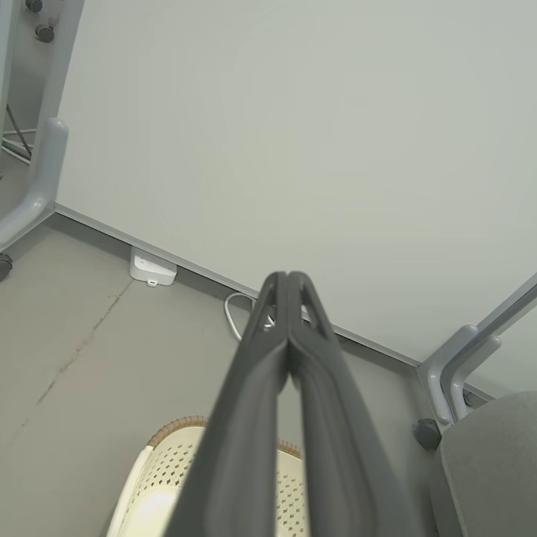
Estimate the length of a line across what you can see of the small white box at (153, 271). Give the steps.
Physical size ≈ 9.4 cm
Edge pixels: (132, 262), (173, 279)
Size in the image = √((173 - 132)² + (279 - 262)²) = 44 px
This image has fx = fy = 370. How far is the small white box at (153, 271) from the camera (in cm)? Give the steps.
Depth = focal length × physical size / size in the image = 370 × 9.4 / 44 = 79.0 cm
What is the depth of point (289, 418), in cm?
67.8
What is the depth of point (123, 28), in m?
0.551
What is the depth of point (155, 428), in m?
0.565
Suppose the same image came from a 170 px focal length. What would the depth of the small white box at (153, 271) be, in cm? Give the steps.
Depth = focal length × physical size / size in the image = 170 × 9.4 / 44 = 36.3 cm
